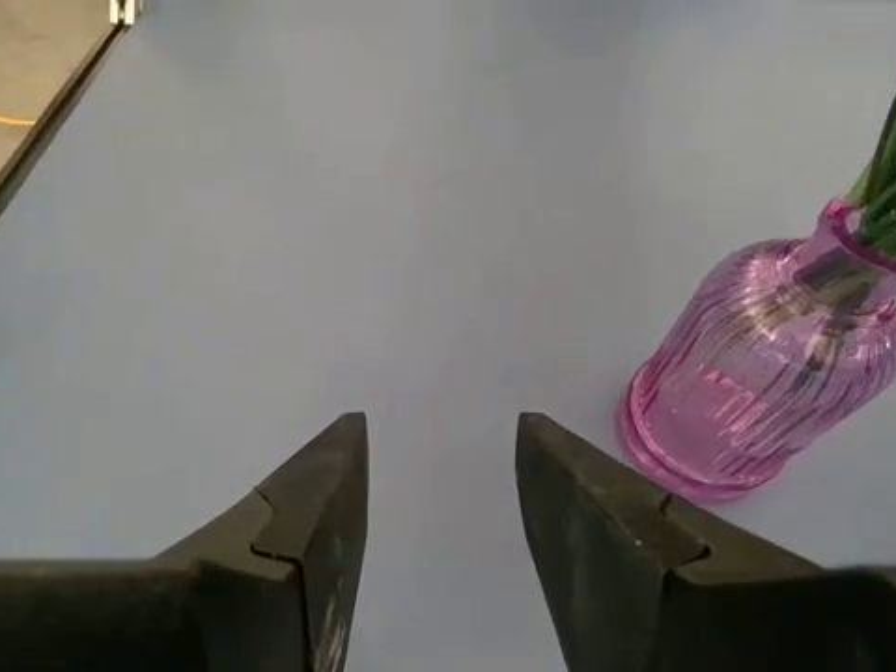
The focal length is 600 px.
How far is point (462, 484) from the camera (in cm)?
25.2
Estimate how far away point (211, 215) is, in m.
0.337
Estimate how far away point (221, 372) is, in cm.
28.2
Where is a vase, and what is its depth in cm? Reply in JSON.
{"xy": [783, 348], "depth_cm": 17.6}
